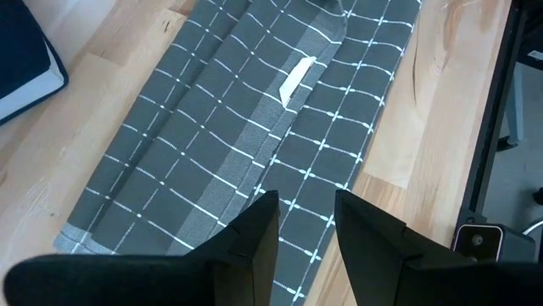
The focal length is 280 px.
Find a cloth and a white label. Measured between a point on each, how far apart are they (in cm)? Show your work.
Cloth: pixel (212, 145), depth ≈ 25.9 cm
White label: pixel (296, 78), depth ≈ 28.3 cm
Difference in the image plane ≈ 10.7 cm
Depth difference = 28.3 − 25.9 = 2.4 cm
Straight-line distance = √(difference in the image plane² + depth difference²) = √(10.7² + 2.4²) = 11.0 cm
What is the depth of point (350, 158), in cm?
25.6
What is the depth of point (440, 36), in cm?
31.6
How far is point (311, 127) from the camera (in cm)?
26.8
